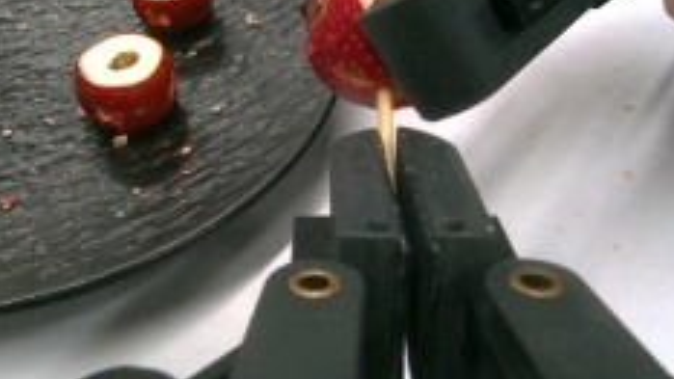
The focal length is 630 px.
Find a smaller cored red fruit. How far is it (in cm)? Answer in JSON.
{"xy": [125, 67], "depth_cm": 19.7}
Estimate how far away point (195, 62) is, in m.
0.220
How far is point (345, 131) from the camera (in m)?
0.216
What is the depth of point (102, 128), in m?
0.193
